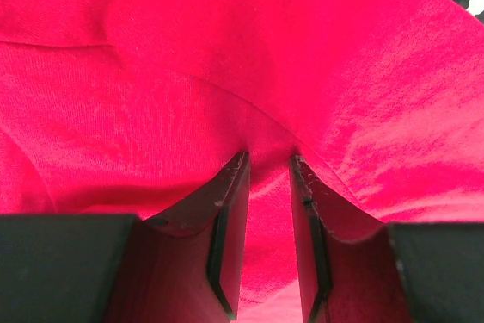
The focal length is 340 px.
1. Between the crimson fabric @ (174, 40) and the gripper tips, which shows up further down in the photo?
the gripper tips
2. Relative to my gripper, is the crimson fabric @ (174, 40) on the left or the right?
left
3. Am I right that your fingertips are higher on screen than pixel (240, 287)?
yes
